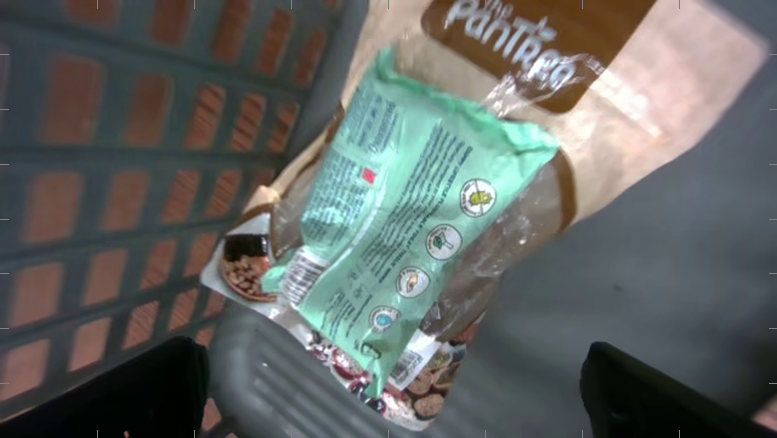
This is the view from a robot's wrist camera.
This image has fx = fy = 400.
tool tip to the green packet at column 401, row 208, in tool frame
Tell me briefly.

It needs 0.5 cm right, 1.1 cm up and 6.4 cm forward.

